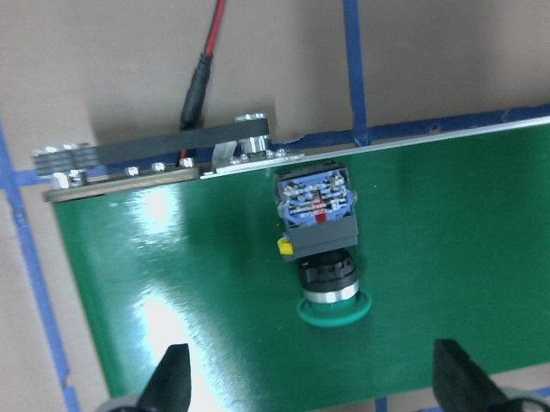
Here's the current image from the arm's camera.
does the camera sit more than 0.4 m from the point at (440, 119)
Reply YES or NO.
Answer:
NO
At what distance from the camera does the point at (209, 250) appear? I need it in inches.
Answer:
8.4 in
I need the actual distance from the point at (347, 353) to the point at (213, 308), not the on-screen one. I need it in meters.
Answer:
0.083 m
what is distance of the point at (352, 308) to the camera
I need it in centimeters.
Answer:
22.3 cm
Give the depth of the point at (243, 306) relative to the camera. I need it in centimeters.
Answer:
22.2 cm
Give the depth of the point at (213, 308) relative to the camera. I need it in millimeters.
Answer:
221 mm
